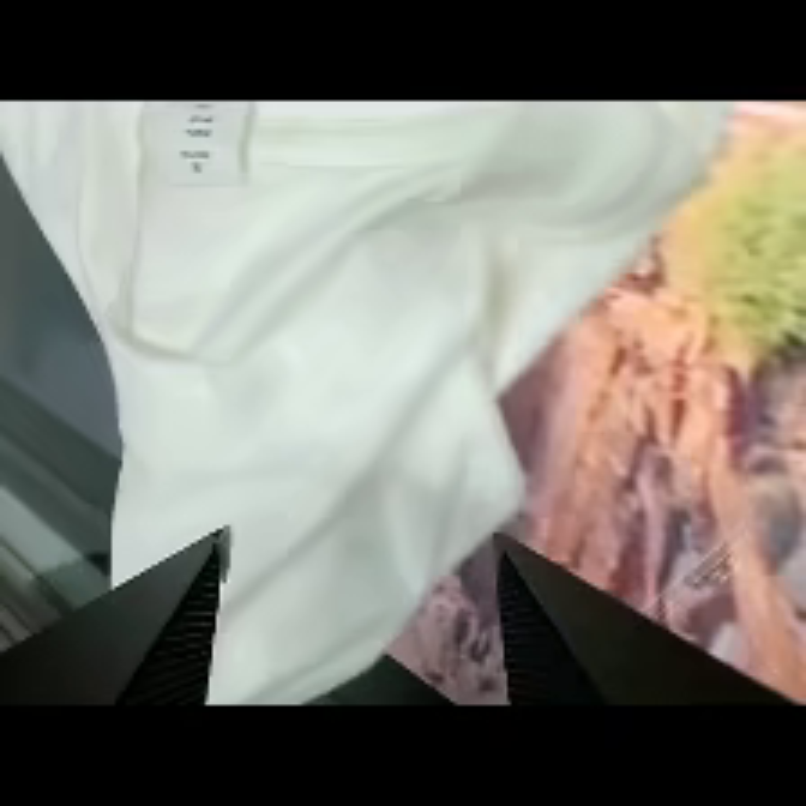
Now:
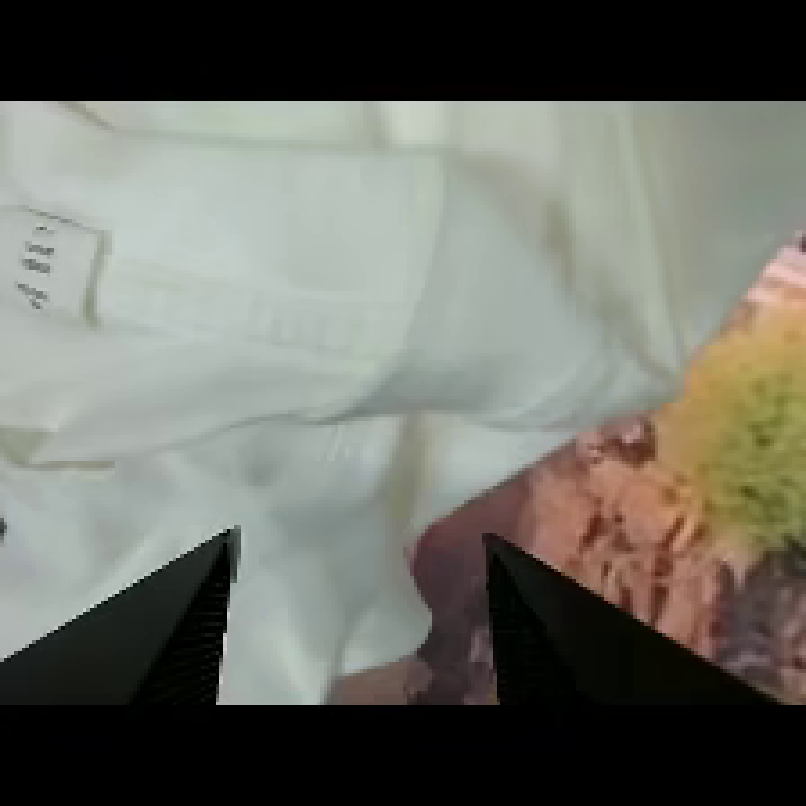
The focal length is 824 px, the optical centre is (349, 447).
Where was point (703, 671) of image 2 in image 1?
on the gripper
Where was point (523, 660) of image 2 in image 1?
on the gripper
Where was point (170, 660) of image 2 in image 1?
on the gripper
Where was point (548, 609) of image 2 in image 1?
on the gripper
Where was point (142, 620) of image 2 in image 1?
on the gripper
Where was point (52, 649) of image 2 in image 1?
on the gripper
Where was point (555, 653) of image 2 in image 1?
on the gripper
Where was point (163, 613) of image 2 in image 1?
on the gripper
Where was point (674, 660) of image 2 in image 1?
on the gripper
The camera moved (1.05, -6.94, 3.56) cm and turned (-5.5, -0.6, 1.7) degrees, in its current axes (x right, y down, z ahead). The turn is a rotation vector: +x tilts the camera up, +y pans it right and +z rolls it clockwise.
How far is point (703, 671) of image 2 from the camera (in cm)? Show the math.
Match in image 1: it moves with the camera, so can't triangulate
Depth ~ 13.1 cm
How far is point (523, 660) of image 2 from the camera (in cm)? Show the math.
Match in image 1: it moves with the camera, so can't triangulate
Depth ~ 17.0 cm
